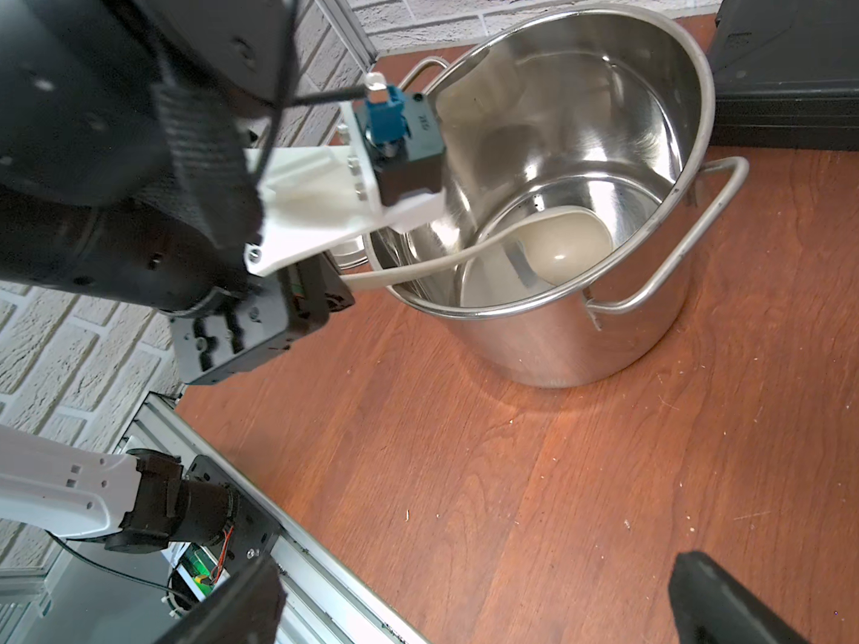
Projected onto the approach axis, the distance from the fingertips to the steel pot at (573, 107) comes to 16 inches.
In the wrist view, the vertical jog that puts the tool tip in line with the steel pot at (573, 107) is 4 inches up.
Distance from the fingertips to the black case at (839, 69): 18 inches.
